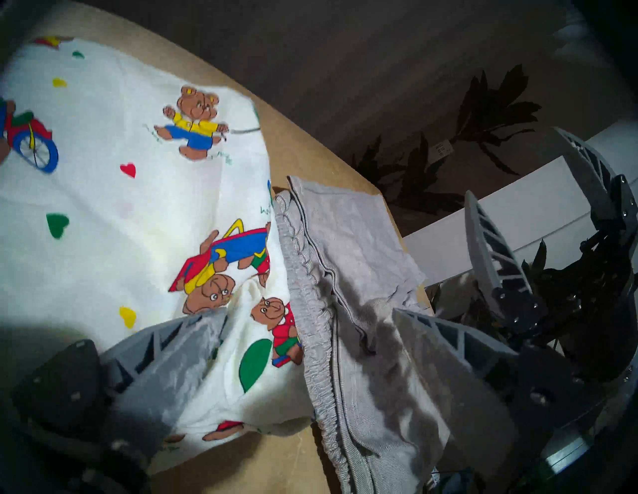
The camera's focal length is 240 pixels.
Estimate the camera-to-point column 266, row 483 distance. Somewhere near 12.5cm.
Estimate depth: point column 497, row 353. It's about 6.1cm away.
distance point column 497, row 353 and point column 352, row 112 Looks like 121.7cm.
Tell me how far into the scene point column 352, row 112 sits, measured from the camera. Estimated at 108.4cm.
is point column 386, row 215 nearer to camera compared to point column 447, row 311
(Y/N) Y
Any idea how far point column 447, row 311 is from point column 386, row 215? Best guess: 88.4cm.
